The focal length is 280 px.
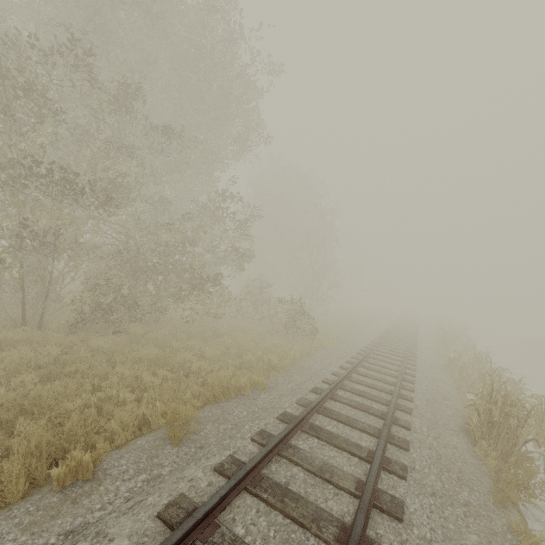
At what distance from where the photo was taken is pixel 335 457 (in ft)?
16.0

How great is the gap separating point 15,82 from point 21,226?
3.66 m

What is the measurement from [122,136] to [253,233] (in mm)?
19113

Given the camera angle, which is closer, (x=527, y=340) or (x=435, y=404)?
(x=435, y=404)

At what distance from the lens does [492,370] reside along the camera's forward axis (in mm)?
11702

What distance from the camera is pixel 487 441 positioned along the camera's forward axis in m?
6.80

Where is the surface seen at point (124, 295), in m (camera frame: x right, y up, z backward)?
(-6.10, -0.94, -11.40)

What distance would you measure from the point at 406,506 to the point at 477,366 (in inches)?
467

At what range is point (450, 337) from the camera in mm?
20660

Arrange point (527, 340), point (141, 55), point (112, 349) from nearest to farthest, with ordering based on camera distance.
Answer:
point (112, 349) < point (141, 55) < point (527, 340)

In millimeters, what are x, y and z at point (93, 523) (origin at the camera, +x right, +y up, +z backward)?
(-2029, -2841, -3143)

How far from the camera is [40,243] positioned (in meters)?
8.51

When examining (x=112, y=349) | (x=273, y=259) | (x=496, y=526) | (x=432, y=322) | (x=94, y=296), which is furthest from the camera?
(x=432, y=322)

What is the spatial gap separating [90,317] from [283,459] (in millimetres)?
9771

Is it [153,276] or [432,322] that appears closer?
[153,276]

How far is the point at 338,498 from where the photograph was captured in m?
3.96

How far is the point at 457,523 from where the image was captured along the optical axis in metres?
4.10

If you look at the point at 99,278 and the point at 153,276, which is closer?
the point at 99,278

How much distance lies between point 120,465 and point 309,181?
33.5 meters

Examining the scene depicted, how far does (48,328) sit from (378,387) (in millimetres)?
11845

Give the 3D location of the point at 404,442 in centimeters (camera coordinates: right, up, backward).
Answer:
(270, -350, -568)

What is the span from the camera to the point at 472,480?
5.18 meters

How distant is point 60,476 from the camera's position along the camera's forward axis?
3.53m
